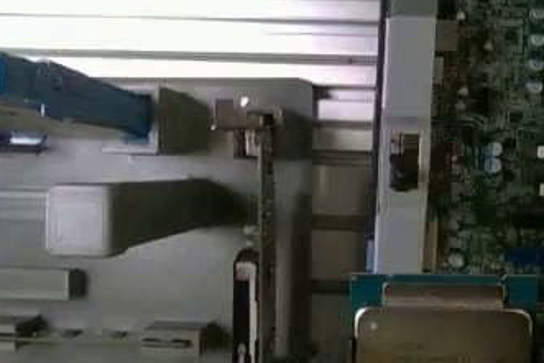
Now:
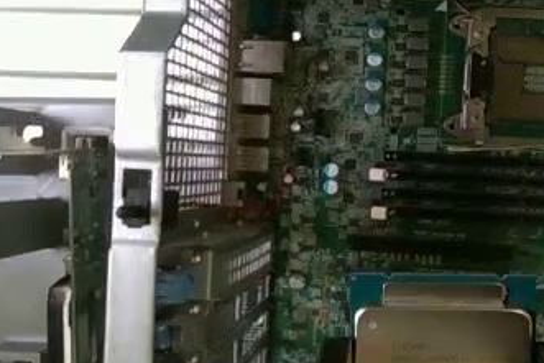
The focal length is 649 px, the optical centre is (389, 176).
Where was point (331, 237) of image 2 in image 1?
[490, 215]
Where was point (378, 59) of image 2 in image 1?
[542, 39]
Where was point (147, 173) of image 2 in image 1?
[413, 137]
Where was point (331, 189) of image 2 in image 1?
[494, 167]
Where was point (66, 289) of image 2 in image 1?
[249, 265]
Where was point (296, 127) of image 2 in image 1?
[461, 106]
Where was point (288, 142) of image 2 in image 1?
[448, 121]
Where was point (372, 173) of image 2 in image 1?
[540, 150]
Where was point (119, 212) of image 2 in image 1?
[387, 176]
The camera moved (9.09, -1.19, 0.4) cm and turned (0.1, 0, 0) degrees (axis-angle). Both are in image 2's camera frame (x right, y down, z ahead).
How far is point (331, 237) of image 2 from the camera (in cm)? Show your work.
In image 1: (490, 215)
Lens distortion: small
Corrected for the turn = (490, 215) rotated by (-0.1, 0, 0) degrees = (490, 216)
Parallax in x = 490 − 331 = 159 px
Pixels from centre = 490 − 389 = 101 px
Depth = (focal length × move right − pixels from centre × move ahead) ÷ parallax = (649 × 9.09 − 101 × 0.4) ÷ 159 = (5899.41 − 40.4) ÷ 159 = 5859.01 ÷ 159 = 36.8 cm
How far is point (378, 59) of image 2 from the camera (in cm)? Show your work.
In image 1: (542, 39)
Lens distortion: small
Corrected for the turn = (542, 39) rotated by (-0.1, 0, 0) degrees = (542, 40)
Parallax in x = 542 − 378 = 164 px
Pixels from centre = 542 − 389 = 153 px
Depth = (focal length × move right − pixels from centre × move ahead) ÷ parallax = (649 × 9.09 − 153 × 0.4) ÷ 164 = (5899.41 − 61.2) ÷ 164 = 5838.21 ÷ 164 = 35.6 cm
